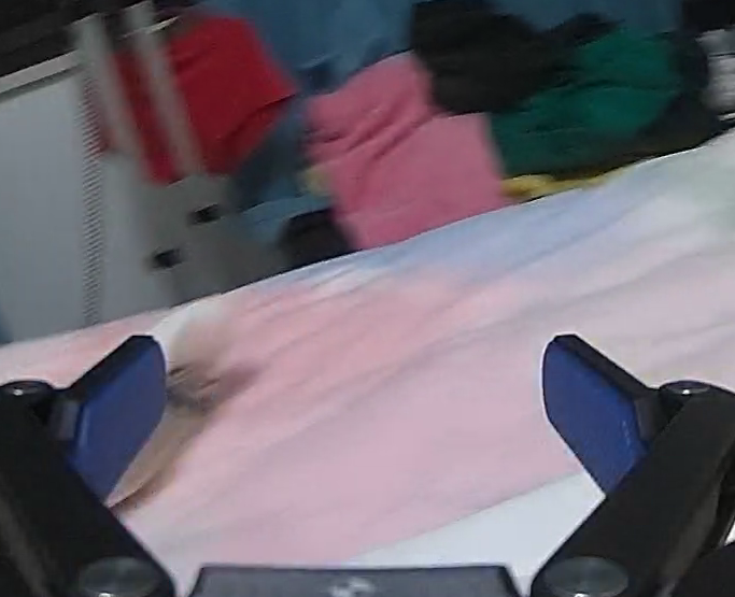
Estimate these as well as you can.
What's the camera depth reading for the spot at column 163, row 180? No need to be exact. Use a full sentence. -> The spot at column 163, row 180 has a depth from the camera of 143 cm.
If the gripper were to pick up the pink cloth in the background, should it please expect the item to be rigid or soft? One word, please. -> Soft
Give the depth of the spot at column 317, row 397 relative to the camera. No need to be exact. Use a full sentence. -> Looking through the camera, the spot at column 317, row 397 is about 53 cm away.
How far off is the bed cover at column 450, row 386 from the spot at column 336, row 64? No need to be exact. Use a full sentence. -> The 3D distance between the spot at column 336, row 64 and the bed cover at column 450, row 386 comes to 123 cm.
Is the bed cover at column 450, row 386 less than 90 cm from the camera? Yes or no? -> Yes.
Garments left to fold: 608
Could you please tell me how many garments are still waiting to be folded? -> There are 608 garments left to fold.
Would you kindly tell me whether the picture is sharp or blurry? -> The picture is rather blurry, especially away from the gripper.
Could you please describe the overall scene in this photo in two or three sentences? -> An open gripper with two blue-faced fingers is held over a wide, pale pink and white fabric surface that looks like a bed. Behind it are piles of cloth in several colours, including red, pink, green and black. A pale panel stands at the left, and a blurry light brown item is partly hidden behind the left finger.
